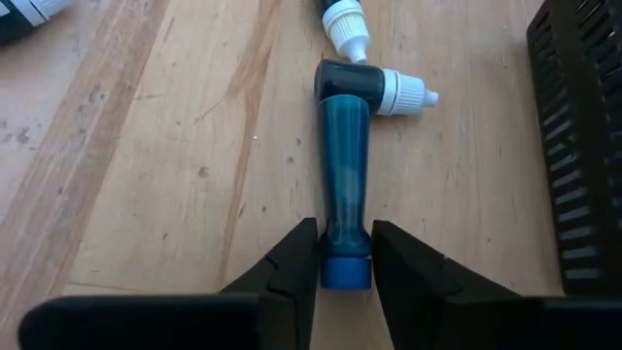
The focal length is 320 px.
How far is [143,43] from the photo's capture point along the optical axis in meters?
0.13

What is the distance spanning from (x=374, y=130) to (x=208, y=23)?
0.09m

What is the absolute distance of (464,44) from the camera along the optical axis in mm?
152

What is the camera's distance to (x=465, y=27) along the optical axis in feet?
0.51

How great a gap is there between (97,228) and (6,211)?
29mm

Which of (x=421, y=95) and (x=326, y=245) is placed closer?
(x=326, y=245)

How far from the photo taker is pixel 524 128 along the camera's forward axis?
14.0cm

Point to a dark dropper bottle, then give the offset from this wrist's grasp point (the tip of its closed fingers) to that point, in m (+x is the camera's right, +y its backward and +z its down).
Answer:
(374, 89), offset (0.012, -0.005, -0.050)

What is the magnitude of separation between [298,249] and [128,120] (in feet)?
0.28

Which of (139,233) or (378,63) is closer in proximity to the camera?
(139,233)

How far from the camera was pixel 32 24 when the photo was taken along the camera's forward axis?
4.61 inches

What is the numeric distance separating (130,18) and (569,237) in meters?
0.19

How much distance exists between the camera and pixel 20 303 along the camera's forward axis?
9.4 centimetres

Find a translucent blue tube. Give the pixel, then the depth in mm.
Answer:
(345, 175), 100 mm

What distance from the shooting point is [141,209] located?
108 mm

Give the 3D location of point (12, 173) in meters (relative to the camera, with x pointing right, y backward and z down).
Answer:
(-0.102, -0.105, -0.001)

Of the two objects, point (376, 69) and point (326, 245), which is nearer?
point (326, 245)

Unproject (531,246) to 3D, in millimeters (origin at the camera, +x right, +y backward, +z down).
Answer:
(87, -123, 28)

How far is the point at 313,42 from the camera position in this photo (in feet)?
0.46
